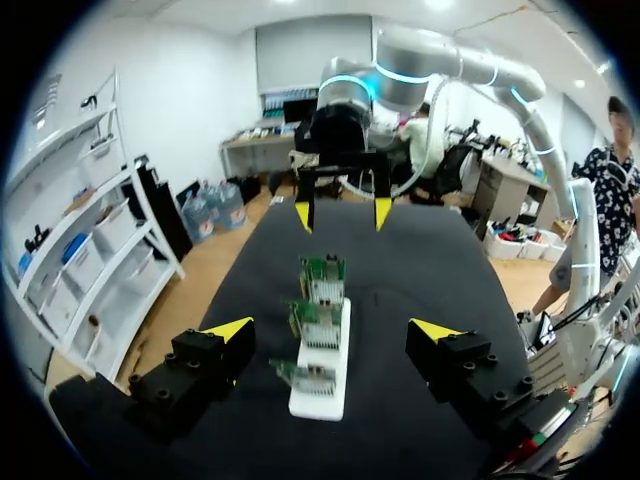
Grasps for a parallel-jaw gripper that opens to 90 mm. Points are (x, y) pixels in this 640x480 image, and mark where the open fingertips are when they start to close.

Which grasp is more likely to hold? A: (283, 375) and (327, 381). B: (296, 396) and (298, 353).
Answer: B

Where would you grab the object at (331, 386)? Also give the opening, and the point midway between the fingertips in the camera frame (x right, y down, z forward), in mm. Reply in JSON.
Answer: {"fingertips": [[305, 397], [310, 353]], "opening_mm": 52, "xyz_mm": [-23, 137, 189]}

